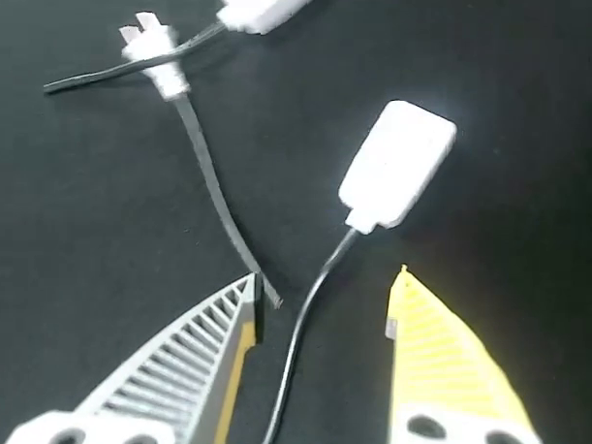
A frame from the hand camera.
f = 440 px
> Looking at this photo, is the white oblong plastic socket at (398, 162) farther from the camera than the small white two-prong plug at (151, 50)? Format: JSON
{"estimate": false}
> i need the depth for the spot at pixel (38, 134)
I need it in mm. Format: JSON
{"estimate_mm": 262}
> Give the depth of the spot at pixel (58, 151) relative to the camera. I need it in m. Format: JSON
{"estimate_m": 0.257}
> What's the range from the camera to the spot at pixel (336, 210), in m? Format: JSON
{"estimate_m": 0.211}
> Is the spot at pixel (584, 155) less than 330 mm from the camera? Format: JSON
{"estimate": true}
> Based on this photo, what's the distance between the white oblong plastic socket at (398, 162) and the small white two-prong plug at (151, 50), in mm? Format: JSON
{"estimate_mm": 158}
